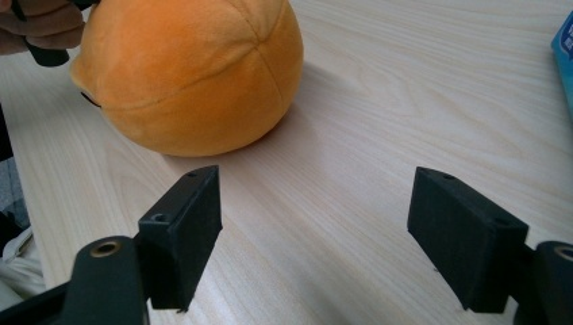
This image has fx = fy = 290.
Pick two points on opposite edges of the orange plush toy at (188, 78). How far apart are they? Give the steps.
Physical span ≈ 13.3 cm
Endpoints: (73, 78), (299, 78)
Span in the image = 299 - 73 = 226 px
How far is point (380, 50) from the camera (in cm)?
23.0
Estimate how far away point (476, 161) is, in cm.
15.6
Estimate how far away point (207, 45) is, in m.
0.133
